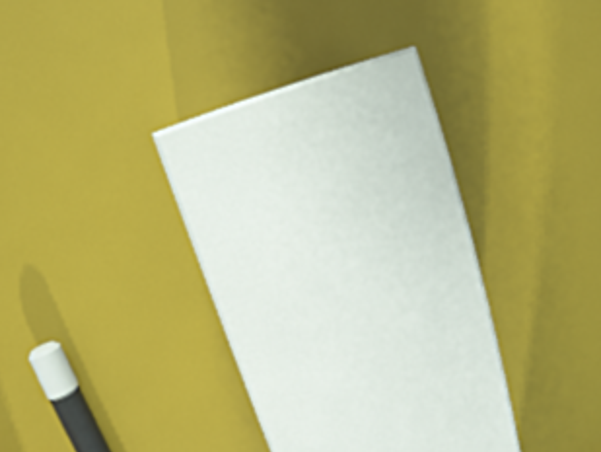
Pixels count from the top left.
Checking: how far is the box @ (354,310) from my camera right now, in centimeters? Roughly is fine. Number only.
12
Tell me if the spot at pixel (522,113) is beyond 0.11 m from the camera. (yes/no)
Yes
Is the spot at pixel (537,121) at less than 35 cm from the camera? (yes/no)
Yes
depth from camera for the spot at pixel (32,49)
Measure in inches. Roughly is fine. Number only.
6
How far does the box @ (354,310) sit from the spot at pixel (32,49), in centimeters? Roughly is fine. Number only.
9
